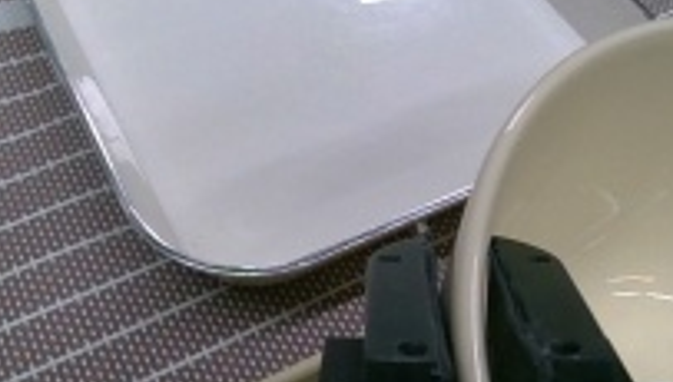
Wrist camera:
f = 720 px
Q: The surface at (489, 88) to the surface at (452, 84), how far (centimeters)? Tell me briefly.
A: roughly 1.0 centimeters
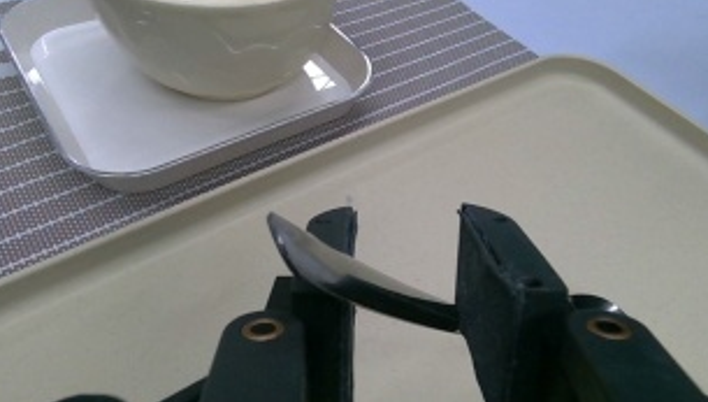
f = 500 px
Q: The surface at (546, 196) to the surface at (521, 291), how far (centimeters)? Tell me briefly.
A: roughly 17.9 centimeters
